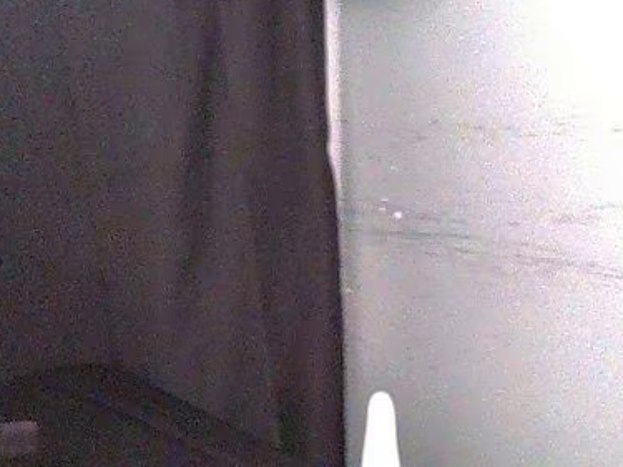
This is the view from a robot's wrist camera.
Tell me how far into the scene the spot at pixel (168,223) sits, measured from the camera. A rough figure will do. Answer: I'd estimate 85 cm.
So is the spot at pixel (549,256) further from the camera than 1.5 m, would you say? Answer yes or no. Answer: No.
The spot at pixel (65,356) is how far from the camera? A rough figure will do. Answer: Depth: 83 cm.
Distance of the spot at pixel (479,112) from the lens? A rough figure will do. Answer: 74 cm from the camera.
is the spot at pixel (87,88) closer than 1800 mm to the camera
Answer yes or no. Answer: Yes.
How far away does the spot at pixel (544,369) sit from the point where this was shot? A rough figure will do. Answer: 72 cm from the camera.
